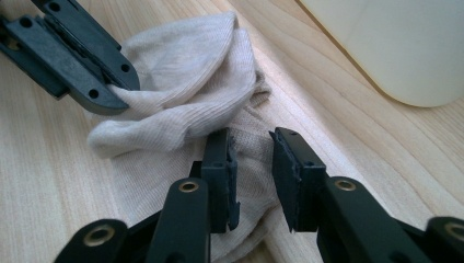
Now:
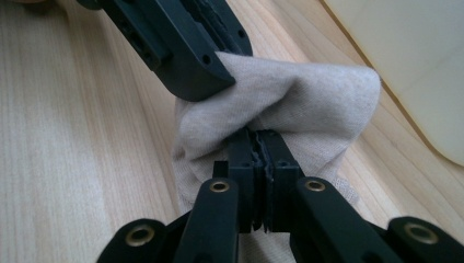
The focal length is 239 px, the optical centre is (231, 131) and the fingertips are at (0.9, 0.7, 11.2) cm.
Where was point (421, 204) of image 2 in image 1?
[371, 148]
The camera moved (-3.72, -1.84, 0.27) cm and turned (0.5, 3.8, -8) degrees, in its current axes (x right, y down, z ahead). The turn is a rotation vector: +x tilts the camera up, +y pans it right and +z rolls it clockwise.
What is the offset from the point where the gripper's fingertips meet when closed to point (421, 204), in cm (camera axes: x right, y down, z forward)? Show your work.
In image 1: (371, 148)
Lens distortion: small
Without the rotation = (371, 148) rotated by (-0.5, -3.8, 8) degrees = (347, 167)
Parallax in x = 347 - 421 = -74 px
Pixels from centre = 347 - 231 = 116 px
Depth = (focal length * move right - pixels from centre * move ahead) / parallax = (239 * (-3.72) - 116 * 0.27) / (-74) = (-889.08 - 31.32) / (-74) = -920.4 / (-74) = 12.4 cm
Right of the camera = (x - centre x) * depth / focal length = (421 - 231) * 12.4 / 239 = 9.9 cm
Down from the camera = (y - centre y) * depth / focal length = (204 - 131) * 12.4 / 239 = 3.8 cm
From the fingertips = (right, down, depth) - fingertips = (9.9, 3.8, 12.4) - (0.9, 0.7, 11.2) = (9.0, 3.1, 1.2) cm
Between the fingers? no
